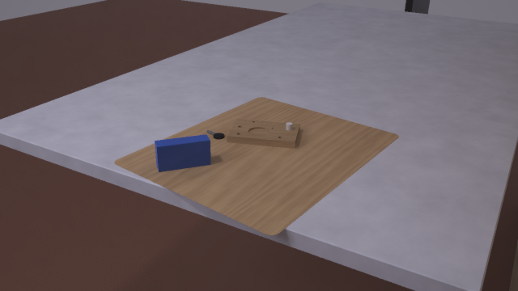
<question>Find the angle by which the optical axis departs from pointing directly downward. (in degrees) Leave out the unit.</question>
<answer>64</answer>
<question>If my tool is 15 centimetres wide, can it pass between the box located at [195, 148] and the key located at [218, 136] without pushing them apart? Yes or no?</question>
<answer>No</answer>
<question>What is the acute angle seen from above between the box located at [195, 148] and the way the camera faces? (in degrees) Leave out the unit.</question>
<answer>71</answer>
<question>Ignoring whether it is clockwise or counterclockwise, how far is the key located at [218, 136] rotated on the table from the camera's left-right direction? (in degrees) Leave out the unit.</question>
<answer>36</answer>
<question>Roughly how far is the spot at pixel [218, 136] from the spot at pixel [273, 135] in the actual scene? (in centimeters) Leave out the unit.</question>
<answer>10</answer>
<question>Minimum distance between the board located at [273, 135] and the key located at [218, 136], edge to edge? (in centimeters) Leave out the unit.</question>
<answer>1</answer>
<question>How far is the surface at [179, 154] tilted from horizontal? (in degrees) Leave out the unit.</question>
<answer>90</answer>
